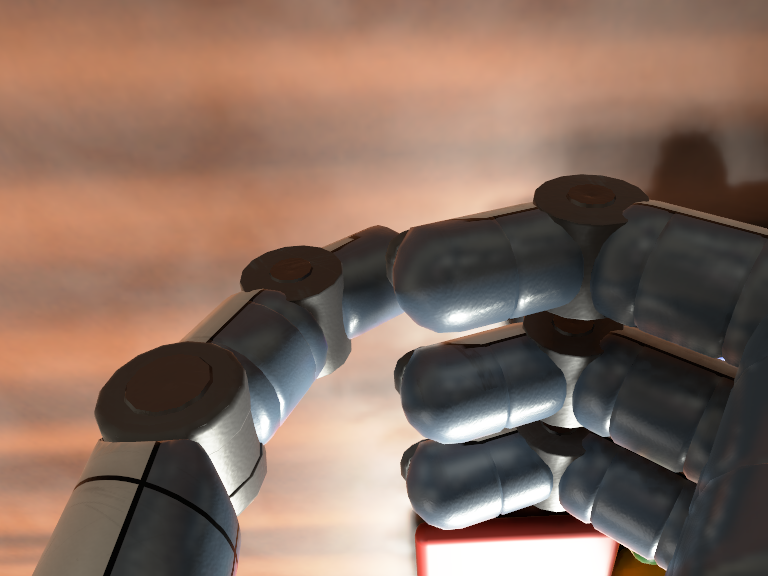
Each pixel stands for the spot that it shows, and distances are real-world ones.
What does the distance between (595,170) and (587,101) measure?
0.023 m

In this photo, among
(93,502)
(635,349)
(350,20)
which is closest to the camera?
(93,502)

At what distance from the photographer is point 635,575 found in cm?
30.4

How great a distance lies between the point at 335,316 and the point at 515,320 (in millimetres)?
120

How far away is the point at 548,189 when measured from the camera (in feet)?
0.300

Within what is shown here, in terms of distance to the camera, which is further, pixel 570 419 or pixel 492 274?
pixel 570 419

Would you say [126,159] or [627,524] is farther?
[126,159]

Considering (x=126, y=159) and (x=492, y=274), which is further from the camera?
(x=126, y=159)

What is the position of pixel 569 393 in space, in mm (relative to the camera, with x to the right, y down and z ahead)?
(30, 17, 100)

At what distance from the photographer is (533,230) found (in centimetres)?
8.4

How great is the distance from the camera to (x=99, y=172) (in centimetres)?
19.8

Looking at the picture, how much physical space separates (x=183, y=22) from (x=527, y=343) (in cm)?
13.5

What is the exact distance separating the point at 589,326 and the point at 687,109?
12.1 cm

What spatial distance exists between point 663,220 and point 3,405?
268 mm

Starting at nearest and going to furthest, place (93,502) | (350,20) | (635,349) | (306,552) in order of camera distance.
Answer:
1. (93,502)
2. (635,349)
3. (350,20)
4. (306,552)

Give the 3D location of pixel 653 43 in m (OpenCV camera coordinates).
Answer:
(0.077, -0.070, 0.177)

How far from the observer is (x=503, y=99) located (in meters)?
0.186

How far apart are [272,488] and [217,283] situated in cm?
11.7

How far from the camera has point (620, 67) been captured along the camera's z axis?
0.593 ft

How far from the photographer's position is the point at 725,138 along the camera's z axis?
0.193 m

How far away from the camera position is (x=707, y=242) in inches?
3.03

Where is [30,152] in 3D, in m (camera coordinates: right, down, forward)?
(-0.110, -0.042, 0.194)

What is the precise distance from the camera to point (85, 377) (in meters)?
0.249
